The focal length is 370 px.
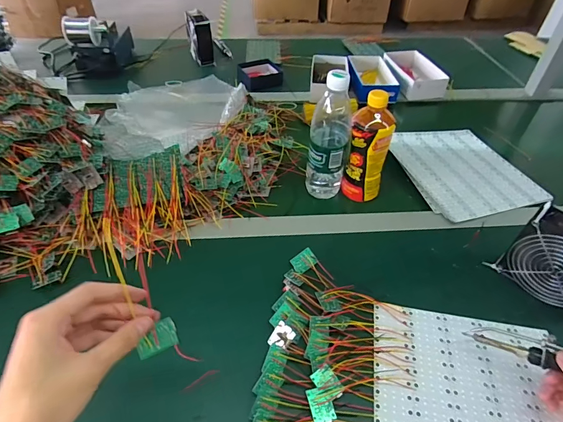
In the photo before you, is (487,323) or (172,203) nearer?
(487,323)

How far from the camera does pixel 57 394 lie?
26.4 centimetres

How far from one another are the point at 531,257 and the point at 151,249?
1.773ft

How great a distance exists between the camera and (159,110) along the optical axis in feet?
2.855

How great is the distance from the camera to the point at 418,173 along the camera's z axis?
700 millimetres

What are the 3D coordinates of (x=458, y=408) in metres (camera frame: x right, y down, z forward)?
(0.204, 0.227, 0.424)

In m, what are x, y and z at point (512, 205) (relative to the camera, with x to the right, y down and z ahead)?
(0.414, -0.010, 0.662)

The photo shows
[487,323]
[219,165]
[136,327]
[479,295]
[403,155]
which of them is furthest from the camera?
[403,155]

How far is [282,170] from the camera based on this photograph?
2.362ft

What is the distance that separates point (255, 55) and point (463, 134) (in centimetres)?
63.9

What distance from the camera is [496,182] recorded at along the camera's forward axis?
0.698 metres

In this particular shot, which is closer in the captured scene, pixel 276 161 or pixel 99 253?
pixel 99 253

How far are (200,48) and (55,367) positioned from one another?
95.2 cm

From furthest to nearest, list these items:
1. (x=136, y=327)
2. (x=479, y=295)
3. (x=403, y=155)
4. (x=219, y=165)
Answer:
(x=403, y=155), (x=219, y=165), (x=479, y=295), (x=136, y=327)

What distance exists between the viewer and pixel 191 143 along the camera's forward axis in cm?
74.3

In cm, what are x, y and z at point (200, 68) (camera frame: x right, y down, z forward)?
(-23.8, -42.2, 108.8)

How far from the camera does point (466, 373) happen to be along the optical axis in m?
0.453

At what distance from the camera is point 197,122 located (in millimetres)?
812

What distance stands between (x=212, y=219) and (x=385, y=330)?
1.019 ft

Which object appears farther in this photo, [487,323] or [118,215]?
[118,215]

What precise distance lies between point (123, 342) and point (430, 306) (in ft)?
1.341

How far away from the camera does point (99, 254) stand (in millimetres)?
542

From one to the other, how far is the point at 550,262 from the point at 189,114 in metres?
0.748
